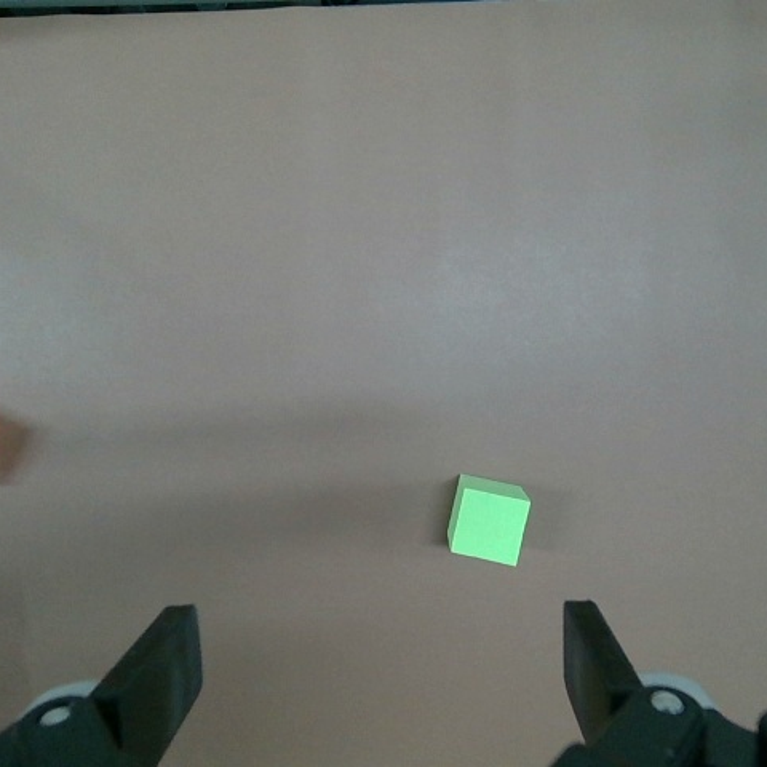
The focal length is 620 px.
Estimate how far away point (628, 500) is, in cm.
60.6
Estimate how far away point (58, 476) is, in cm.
59.6
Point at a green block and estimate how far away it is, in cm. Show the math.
Location: (489, 510)
Edge pixels: (480, 558), (496, 482)
Apparent span = √((496 - 480)² + (558 - 482)²) = 78 px
Physical span ≈ 7.0 cm
Depth = focal length × physical span / apparent span = 620 × 7.0 / 78 = 55.6 cm
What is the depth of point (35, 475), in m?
0.596
